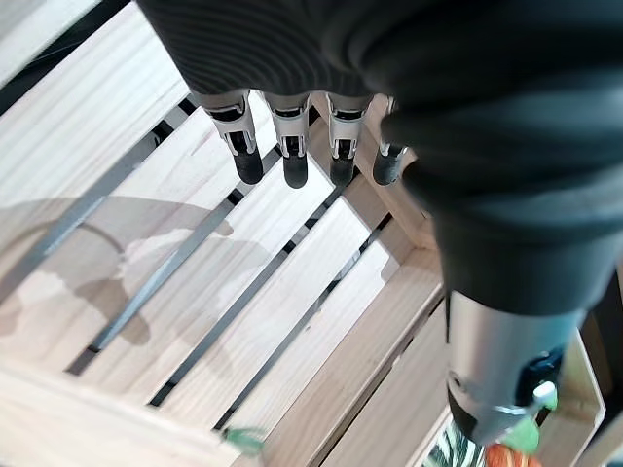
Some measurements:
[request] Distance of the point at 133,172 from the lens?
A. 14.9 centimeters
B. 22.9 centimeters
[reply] B
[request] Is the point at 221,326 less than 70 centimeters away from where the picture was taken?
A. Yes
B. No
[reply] A
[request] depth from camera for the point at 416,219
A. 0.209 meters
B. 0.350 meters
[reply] B
